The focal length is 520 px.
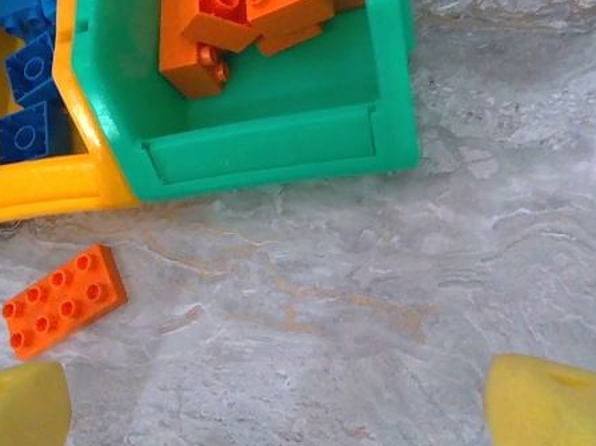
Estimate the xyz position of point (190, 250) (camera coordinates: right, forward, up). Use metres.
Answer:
(-0.052, 0.248, -0.013)

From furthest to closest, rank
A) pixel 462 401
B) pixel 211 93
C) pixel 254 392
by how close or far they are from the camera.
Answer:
pixel 211 93 > pixel 254 392 > pixel 462 401

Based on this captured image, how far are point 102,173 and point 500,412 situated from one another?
18.1cm

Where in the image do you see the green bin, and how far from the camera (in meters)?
[270, 149], 0.202 meters

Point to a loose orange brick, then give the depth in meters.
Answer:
(64, 300), 0.250 meters

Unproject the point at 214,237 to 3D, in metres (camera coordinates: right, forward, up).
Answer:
(-0.040, 0.246, -0.007)

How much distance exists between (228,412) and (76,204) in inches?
4.51

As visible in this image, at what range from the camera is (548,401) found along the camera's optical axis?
78mm

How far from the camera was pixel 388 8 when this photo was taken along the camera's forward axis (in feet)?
0.53

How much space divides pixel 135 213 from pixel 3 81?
12.5cm

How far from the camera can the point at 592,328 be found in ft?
0.64

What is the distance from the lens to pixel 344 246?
0.23 meters

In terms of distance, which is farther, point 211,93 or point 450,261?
point 211,93

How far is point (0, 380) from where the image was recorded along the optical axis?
8.2 centimetres

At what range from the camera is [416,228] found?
0.722 ft

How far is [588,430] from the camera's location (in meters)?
0.07

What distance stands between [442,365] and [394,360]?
18 millimetres

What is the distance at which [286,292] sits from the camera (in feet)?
0.76

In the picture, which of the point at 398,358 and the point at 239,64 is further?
the point at 239,64
